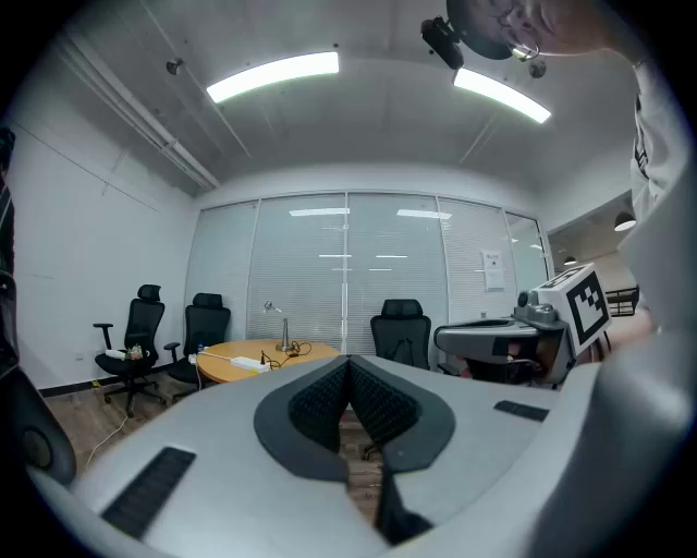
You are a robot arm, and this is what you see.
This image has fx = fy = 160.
Q1. the spot at pixel (269, 182) further than 300 cm from cam
True or false?
A1. False.

Q2. the table located at (245, 352) further than 70 cm from cam
True or false?
A2. True.

Q3. the spot at pixel (293, 306) further than 300 cm from cam
True or false?
A3. False.

Q4. the spot at pixel (292, 320) further than 400 cm from cam
True or false?
A4. False.

